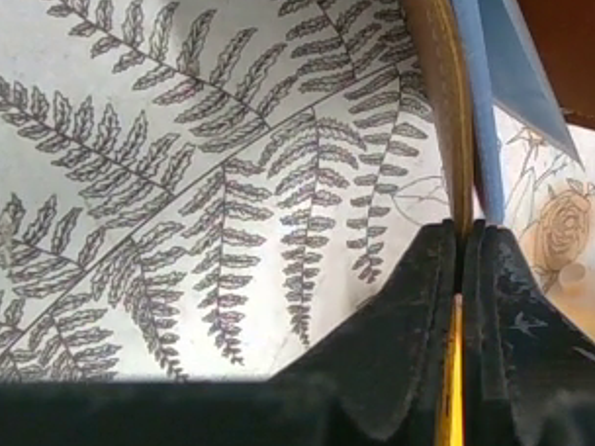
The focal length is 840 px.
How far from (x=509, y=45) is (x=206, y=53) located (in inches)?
2.47

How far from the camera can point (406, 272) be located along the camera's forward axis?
11.5cm

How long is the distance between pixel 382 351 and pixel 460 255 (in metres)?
0.04

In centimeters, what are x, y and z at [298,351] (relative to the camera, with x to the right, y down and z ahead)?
(0.1, 3.0, 20.5)

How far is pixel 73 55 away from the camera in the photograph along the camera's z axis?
0.16 m

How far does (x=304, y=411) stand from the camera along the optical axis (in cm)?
3.5

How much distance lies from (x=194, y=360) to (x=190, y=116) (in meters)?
0.05

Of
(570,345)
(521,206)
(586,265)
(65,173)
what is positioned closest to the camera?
(570,345)

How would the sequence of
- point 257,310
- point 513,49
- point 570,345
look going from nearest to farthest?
point 570,345
point 513,49
point 257,310

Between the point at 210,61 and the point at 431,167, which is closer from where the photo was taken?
the point at 210,61

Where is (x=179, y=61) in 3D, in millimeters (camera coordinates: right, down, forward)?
(-22, -31, 169)

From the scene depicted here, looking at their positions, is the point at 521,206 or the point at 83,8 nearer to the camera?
the point at 83,8

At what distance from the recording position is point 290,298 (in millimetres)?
199

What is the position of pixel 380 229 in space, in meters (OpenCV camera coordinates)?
(0.021, 0.002, 0.209)

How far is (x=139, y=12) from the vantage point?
16.2 cm

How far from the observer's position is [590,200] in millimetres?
258

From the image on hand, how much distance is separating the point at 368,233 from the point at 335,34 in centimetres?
5.0

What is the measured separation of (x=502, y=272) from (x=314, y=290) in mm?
94

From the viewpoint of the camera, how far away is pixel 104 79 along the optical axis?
6.39 inches

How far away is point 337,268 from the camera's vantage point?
205 mm

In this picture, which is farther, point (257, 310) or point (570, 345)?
point (257, 310)

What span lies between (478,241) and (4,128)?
0.08m

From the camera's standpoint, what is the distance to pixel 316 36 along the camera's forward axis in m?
0.18
